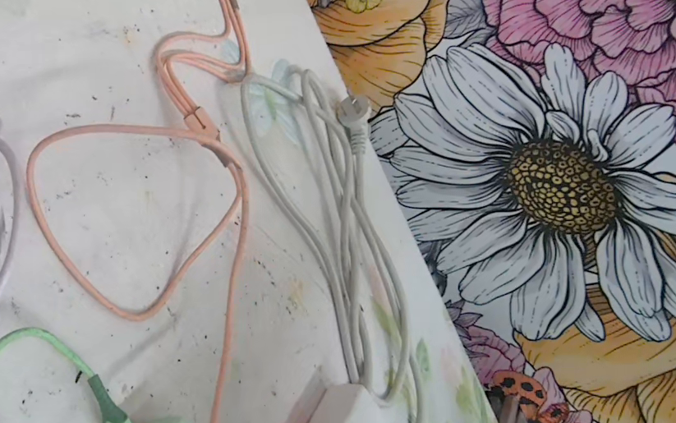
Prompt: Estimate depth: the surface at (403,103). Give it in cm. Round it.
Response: 70 cm

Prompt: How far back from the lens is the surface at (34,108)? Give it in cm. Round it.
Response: 26 cm

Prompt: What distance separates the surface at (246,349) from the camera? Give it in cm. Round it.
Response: 36 cm

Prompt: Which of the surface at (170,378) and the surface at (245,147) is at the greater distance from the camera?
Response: The surface at (245,147)

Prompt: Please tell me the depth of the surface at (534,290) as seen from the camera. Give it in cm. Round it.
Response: 73 cm

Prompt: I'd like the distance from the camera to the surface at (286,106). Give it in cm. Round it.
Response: 50 cm

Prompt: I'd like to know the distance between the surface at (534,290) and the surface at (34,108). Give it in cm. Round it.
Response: 60 cm

